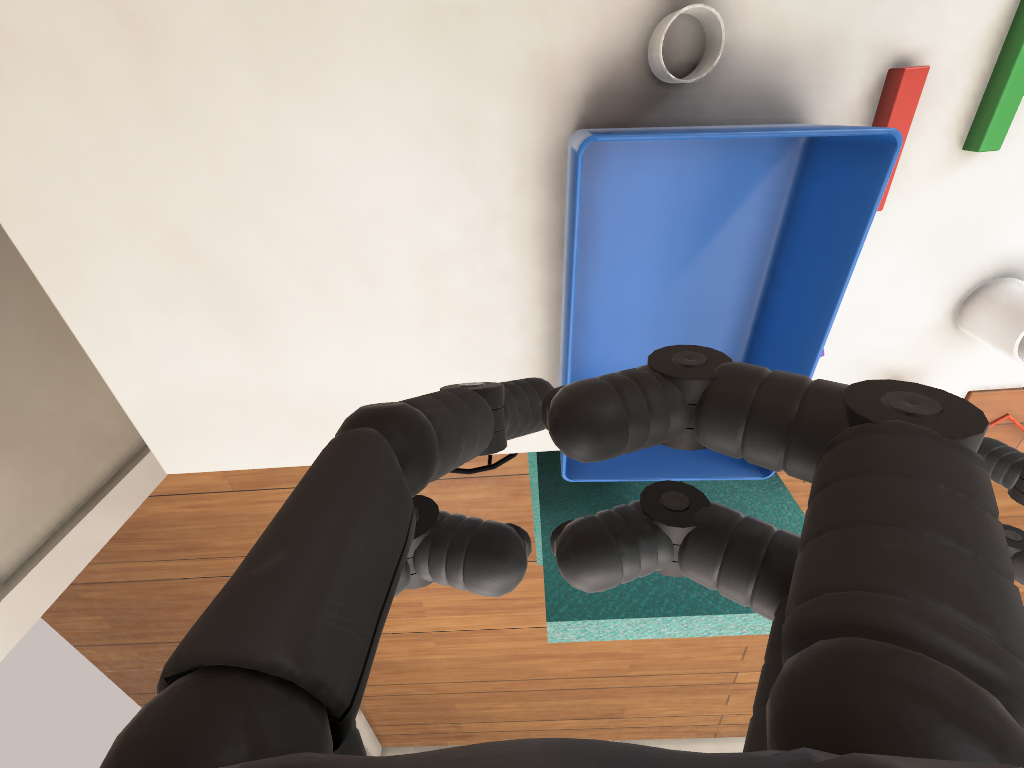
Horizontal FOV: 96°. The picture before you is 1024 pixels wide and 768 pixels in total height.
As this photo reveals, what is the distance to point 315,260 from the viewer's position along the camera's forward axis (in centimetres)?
55.6

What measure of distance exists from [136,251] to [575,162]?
52.6cm

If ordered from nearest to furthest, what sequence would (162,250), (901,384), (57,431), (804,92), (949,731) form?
1. (949,731)
2. (901,384)
3. (804,92)
4. (162,250)
5. (57,431)

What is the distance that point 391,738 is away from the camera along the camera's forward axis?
302.2cm

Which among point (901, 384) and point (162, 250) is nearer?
point (901, 384)

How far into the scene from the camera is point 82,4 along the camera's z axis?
42.7 centimetres

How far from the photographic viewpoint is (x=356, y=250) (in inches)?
21.61

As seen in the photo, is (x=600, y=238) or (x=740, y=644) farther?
(x=740, y=644)

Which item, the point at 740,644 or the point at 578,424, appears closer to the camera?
the point at 578,424

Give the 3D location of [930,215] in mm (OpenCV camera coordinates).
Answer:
(472, -190, 524)

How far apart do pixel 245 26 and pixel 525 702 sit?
3.216m

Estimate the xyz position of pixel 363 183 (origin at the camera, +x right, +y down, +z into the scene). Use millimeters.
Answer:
(-163, -220, 509)

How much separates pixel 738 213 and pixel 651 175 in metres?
0.110

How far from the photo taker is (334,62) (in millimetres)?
450

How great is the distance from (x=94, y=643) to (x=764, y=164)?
3.485 metres

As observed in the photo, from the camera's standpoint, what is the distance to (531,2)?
1.393ft

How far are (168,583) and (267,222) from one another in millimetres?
2334

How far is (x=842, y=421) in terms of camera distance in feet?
0.237

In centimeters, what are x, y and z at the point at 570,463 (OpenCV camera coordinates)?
(7.5, 10.2, 59.3)

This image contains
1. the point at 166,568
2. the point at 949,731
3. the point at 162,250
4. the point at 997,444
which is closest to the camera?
the point at 949,731

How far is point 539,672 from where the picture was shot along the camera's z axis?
2550 mm

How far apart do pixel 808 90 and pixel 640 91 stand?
166mm

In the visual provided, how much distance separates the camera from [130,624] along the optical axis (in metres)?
2.315
